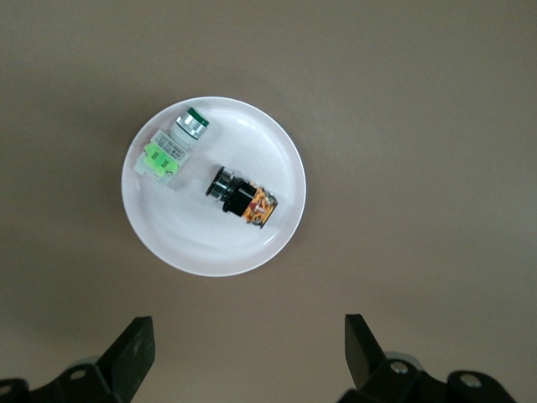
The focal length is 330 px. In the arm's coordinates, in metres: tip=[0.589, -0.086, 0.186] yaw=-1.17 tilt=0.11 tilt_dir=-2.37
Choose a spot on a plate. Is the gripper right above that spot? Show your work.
Plate: pixel (181, 224)
Where the gripper would land: (250, 225)
Gap right in the picture ≈ -0.075 m
Gap up in the picture ≈ -0.004 m
Picture right, in the arm's axes = (cos(yaw), sin(yaw)) = (cos(-1.17), sin(-1.17)) = (0.390, -0.921)
Picture up, in the arm's axes = (-sin(yaw), cos(yaw)) = (0.921, 0.390)
Move = gap right * picture right + gap up * picture up = -0.075 * (0.390, -0.921) + (-0.004) * (0.921, 0.390) = (-0.033, 0.068) m
New position = tip + move = (0.589, -0.086) + (-0.033, 0.068) = (0.556, -0.018) m
Distance to move = sqrt((-0.033)^2 + 0.068^2) = 0.076 m
Lined up (within 0.02 m)? 0.076 >= 0.02, so no
